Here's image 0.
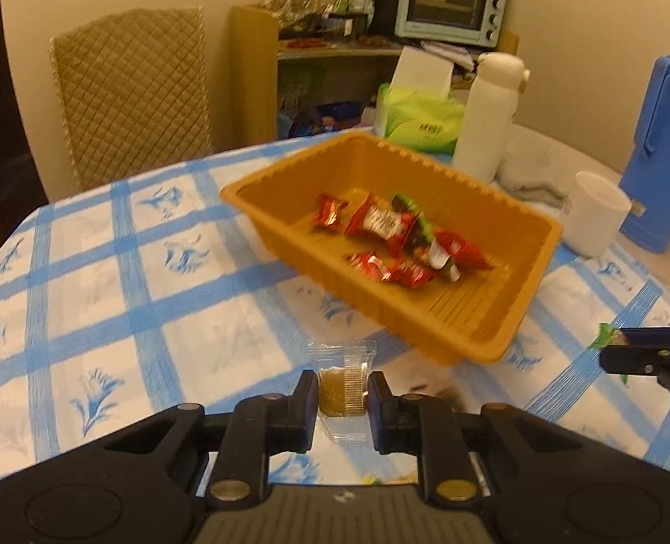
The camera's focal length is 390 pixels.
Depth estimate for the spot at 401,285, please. roughly 0.366 meters
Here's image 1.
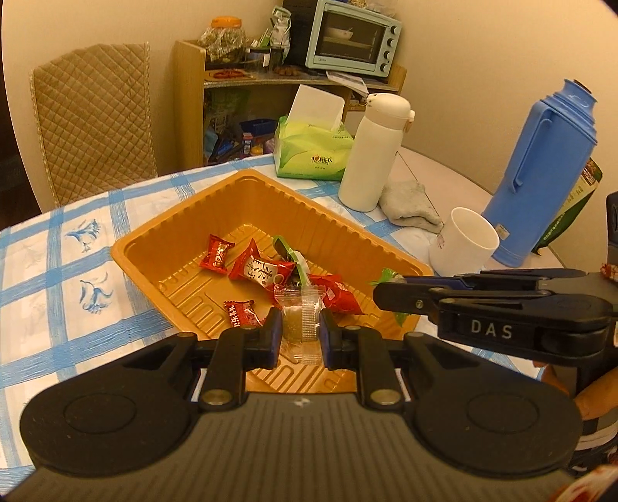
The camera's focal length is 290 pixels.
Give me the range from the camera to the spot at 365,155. roughly 0.403 meters
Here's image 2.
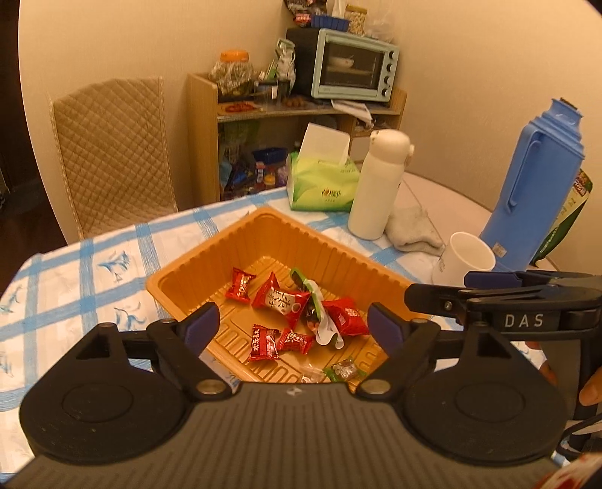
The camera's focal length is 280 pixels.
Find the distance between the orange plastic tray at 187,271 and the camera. roughly 0.323 meters
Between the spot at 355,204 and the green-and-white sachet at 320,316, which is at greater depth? the spot at 355,204
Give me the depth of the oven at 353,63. roughly 1.050 meters
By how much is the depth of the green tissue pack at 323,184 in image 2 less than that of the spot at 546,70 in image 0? 0.562 meters
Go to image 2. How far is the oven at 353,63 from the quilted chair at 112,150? roughly 1.051 meters
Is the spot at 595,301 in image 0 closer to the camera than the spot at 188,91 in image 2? yes
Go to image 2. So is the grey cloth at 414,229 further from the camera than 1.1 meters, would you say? no
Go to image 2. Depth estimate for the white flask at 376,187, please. roughly 0.430 meters
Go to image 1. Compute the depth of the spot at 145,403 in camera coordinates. roughly 0.052 meters
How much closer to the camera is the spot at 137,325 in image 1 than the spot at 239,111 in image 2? 0.598 meters
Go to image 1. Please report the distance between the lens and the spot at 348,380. roughly 0.255 meters
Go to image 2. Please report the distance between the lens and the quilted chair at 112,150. roughly 0.830 meters
